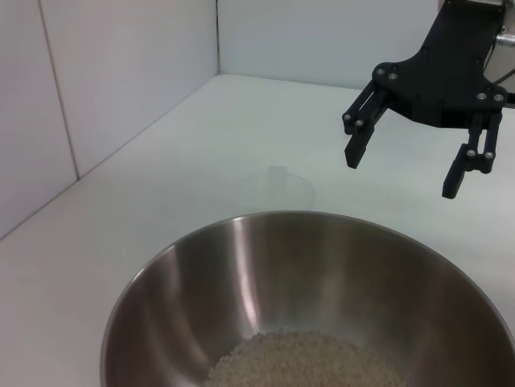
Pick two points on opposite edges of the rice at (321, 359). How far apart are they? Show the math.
True span ≈ 11.5 cm
Edge pixels: (220, 359), (381, 359)
Span in pixels = 381 - 220 = 161 px
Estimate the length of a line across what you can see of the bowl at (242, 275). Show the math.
True span ≈ 21.8 cm
Edge pixels: (118, 299), (488, 299)
Span in pixels = 488 - 118 = 370 px
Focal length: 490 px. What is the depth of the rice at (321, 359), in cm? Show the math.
Depth = focal length · true span / span in pixels = 490 · 11.5 / 161 = 35.0 cm
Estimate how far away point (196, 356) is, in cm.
34.3
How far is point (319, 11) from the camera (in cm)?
76.5
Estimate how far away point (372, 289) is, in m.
0.36
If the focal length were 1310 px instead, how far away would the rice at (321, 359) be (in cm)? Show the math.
Depth = focal length · true span / span in pixels = 1310 · 11.5 / 161 = 93.6 cm
